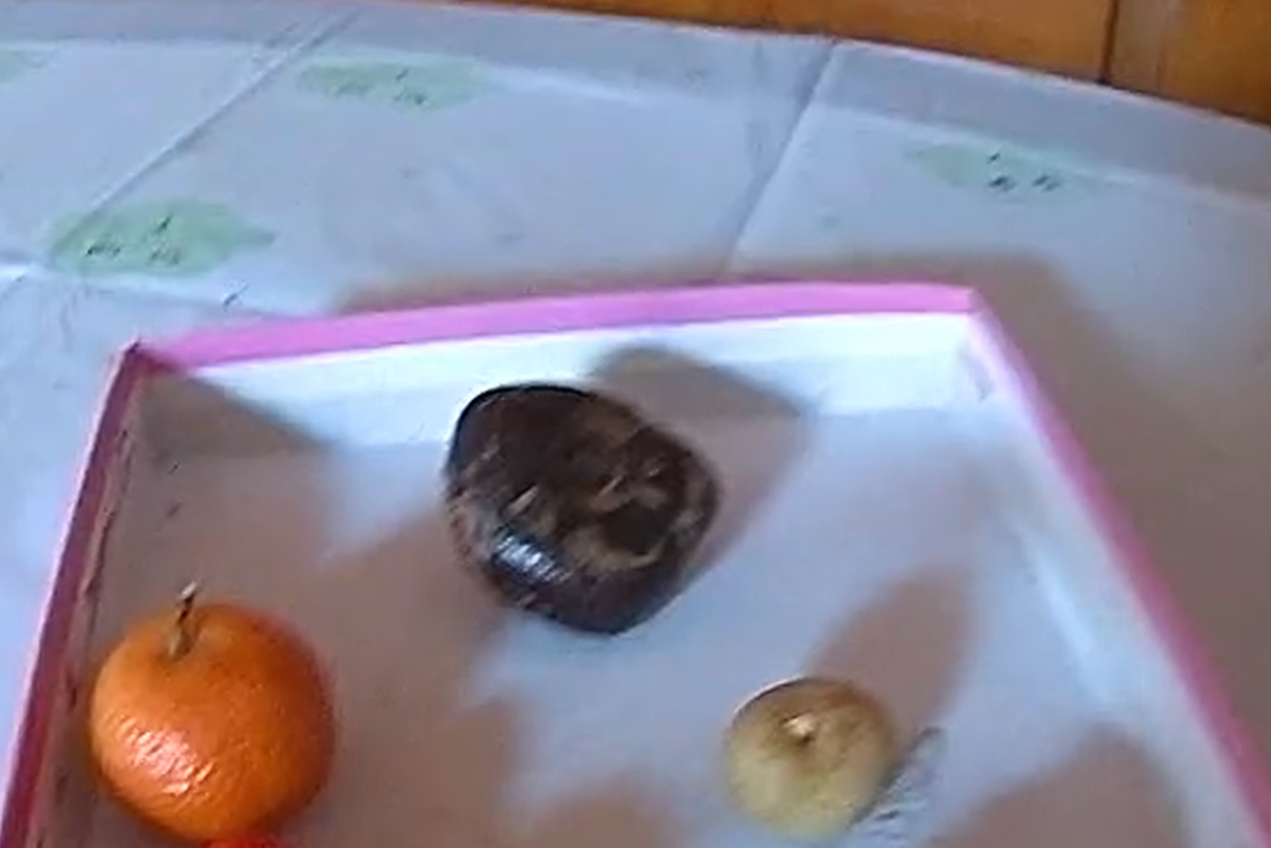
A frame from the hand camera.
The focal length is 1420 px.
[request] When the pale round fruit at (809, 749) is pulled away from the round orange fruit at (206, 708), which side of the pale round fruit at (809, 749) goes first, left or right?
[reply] right
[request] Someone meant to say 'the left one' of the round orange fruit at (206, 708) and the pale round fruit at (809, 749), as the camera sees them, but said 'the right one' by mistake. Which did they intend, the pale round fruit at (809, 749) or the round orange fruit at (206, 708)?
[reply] the round orange fruit
